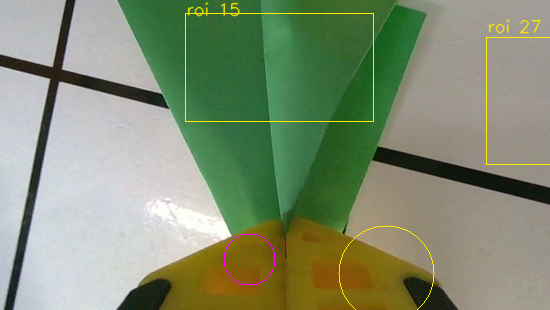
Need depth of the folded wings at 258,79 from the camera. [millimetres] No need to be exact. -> 106 mm, roughly.
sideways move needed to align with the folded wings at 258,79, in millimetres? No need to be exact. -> Around 7 mm to the left.
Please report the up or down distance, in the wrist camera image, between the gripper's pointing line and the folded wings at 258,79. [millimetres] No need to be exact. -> Move 30 mm up.
